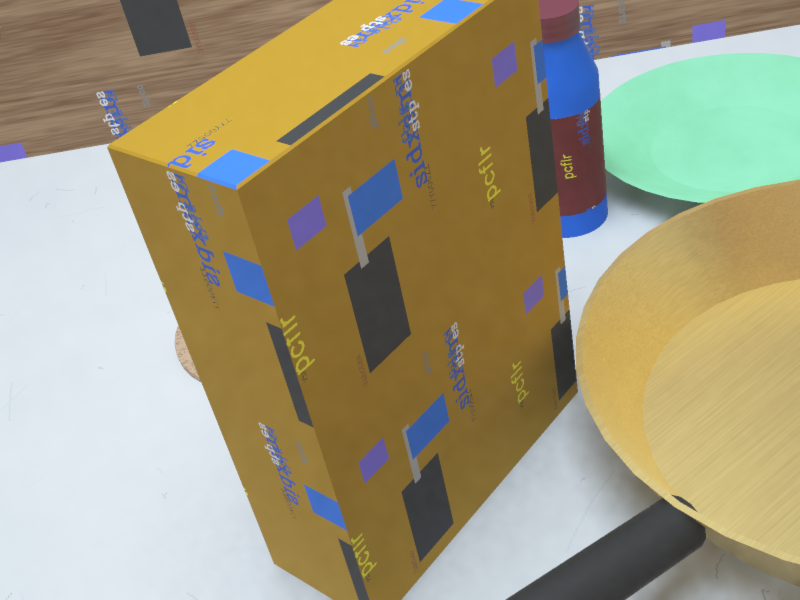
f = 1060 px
How far back from the lens is the point at [613, 189]?
About 62.6 cm.
Estimate how far from the lens the point at [222, 575] is.
About 45.4 cm.
I wonder if the point at [549, 187] is further away from the camera than the point at [709, 148].
Nope.
